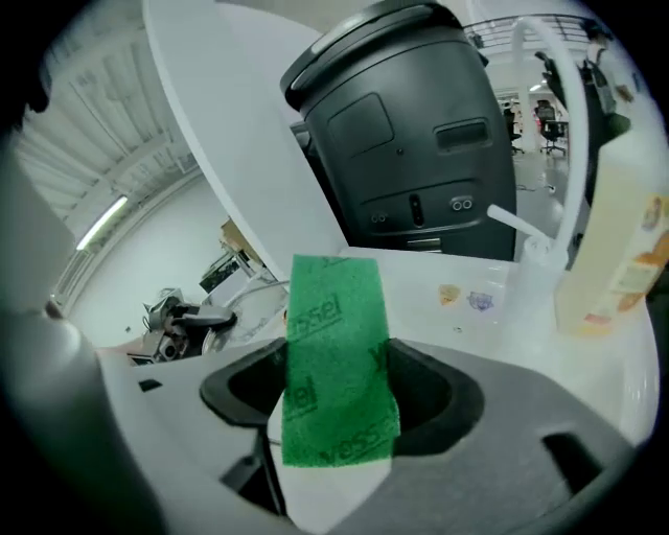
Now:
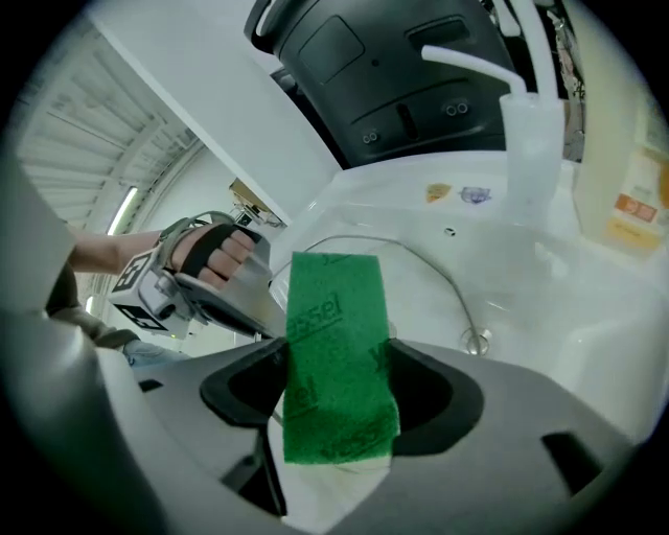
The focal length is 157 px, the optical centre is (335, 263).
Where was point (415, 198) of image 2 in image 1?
[429, 297]
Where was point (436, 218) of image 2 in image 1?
[448, 318]
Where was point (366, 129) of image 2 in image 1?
[376, 210]
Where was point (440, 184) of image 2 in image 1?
[451, 286]
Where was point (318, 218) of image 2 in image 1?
hidden
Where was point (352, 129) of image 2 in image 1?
[363, 207]
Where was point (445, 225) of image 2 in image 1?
[455, 324]
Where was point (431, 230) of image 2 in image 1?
[441, 326]
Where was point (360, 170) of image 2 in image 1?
[370, 252]
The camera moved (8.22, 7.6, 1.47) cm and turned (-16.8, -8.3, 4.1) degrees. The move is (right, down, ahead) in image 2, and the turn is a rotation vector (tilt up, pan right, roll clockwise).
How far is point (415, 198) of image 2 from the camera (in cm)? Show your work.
Match in image 1: (429, 297)
Lens distortion: too large to triangulate
Depth ≈ 21.9 cm
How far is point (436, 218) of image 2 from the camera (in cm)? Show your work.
Match in image 1: (448, 318)
Lens distortion: too large to triangulate
Depth ≈ 19.1 cm
